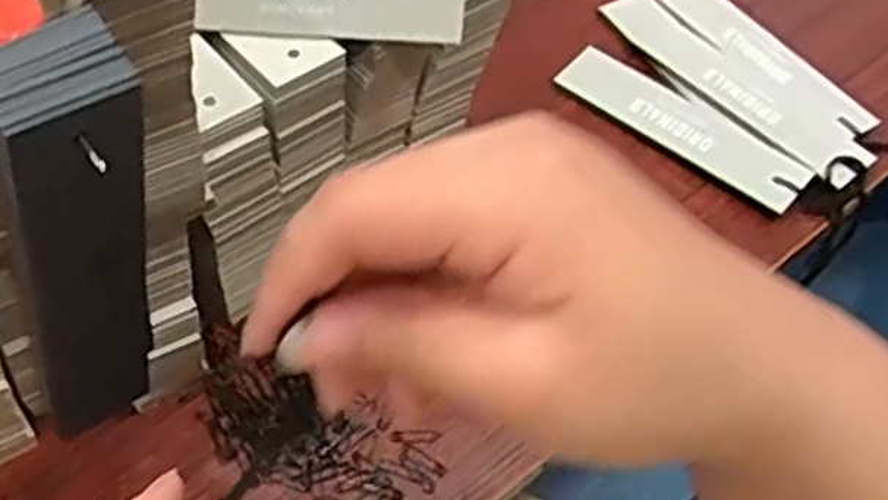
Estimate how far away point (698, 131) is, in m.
0.492
